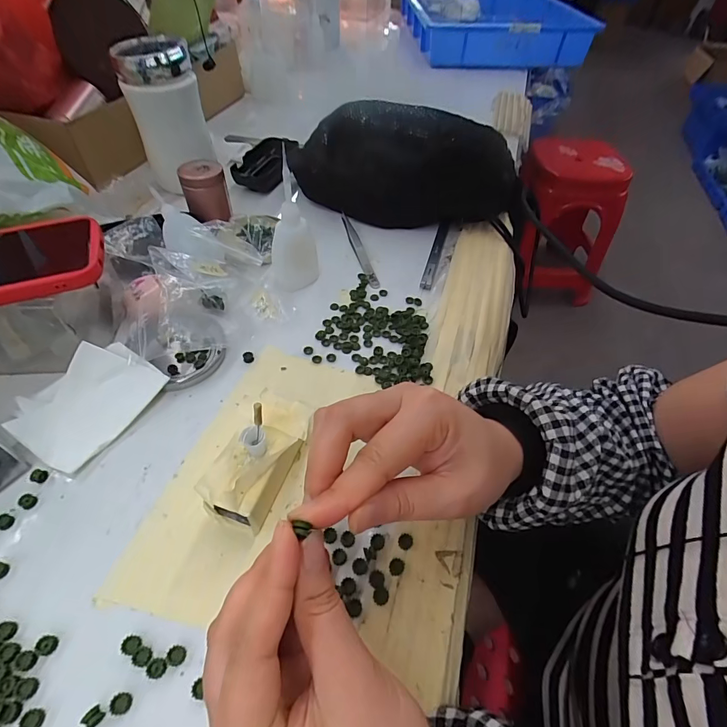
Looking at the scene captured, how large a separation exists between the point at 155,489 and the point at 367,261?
0.286m

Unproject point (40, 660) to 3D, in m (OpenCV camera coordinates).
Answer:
(-0.166, 0.152, 0.207)

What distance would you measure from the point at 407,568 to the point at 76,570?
19.4 cm

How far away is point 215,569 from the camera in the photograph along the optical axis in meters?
0.237

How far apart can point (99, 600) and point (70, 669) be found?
31 mm

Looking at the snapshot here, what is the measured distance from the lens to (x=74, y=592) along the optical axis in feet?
0.750

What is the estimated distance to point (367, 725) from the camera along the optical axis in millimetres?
139

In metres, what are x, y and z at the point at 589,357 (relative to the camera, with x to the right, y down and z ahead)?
(0.887, -0.023, 1.571)

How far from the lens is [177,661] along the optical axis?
20.8cm

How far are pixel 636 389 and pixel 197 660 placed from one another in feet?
1.180

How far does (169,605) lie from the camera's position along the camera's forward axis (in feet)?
0.738

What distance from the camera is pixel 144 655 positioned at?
0.685ft

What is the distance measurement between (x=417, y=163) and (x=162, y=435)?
35.8 cm

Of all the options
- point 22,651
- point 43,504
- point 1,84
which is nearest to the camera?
point 22,651

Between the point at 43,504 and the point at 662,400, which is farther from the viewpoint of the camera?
the point at 662,400

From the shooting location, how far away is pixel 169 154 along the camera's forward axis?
0.462 metres

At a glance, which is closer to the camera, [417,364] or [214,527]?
[214,527]

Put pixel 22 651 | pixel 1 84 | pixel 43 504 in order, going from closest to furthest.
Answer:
pixel 22 651 → pixel 43 504 → pixel 1 84

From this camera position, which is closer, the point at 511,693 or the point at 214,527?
the point at 214,527

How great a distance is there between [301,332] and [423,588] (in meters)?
0.222

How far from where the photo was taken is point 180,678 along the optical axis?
20.6 centimetres

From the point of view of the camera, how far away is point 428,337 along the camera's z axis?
1.175ft

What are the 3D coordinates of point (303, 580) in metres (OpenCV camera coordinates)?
(-0.024, 0.087, 0.162)
